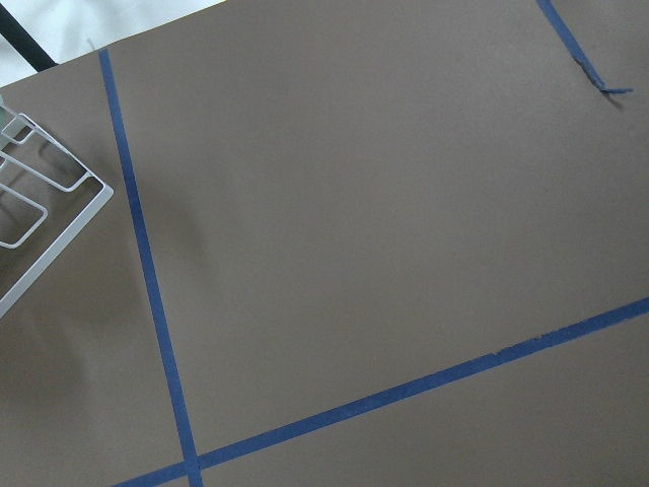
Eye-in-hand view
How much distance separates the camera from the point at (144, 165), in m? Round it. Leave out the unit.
0.42

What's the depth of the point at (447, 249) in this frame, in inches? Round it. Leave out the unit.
14

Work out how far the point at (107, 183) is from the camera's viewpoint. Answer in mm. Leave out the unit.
422

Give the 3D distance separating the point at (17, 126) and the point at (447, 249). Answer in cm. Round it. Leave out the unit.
41

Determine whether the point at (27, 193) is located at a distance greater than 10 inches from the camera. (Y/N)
Y.

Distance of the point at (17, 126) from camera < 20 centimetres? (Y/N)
N.

